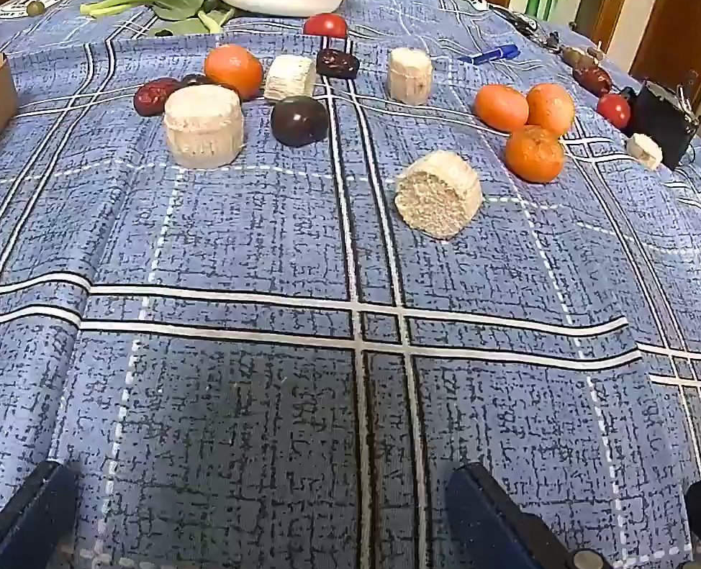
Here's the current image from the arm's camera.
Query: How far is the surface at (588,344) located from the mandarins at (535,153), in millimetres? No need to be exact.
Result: Roughly 100 millimeters.
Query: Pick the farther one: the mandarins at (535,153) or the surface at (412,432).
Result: The mandarins at (535,153) is further.
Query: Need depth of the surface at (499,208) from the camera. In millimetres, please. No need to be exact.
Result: That's 199 millimeters.
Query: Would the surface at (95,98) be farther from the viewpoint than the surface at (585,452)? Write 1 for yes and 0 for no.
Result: 1
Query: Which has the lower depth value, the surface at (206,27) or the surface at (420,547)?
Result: The surface at (420,547), it seems.
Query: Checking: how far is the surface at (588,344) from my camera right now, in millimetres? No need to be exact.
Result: Its depth is about 155 millimeters.
